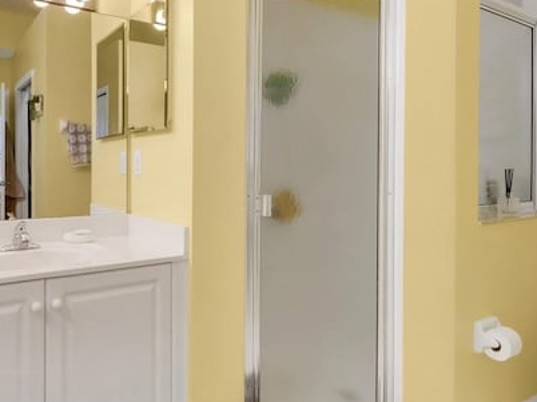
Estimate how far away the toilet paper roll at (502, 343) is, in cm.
182.0
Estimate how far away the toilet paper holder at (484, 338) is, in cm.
186.2
